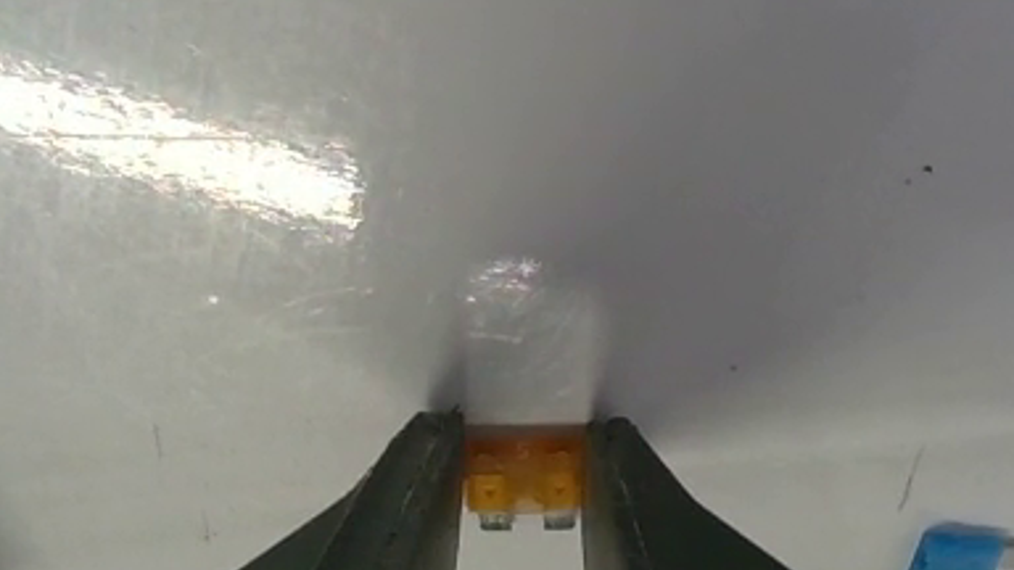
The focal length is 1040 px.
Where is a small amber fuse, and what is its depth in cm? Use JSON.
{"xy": [524, 471], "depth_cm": 15.0}
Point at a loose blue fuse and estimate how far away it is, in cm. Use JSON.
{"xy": [967, 568], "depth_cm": 16.6}
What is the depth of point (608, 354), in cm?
14.3
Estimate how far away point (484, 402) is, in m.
0.149
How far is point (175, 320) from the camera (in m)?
0.140
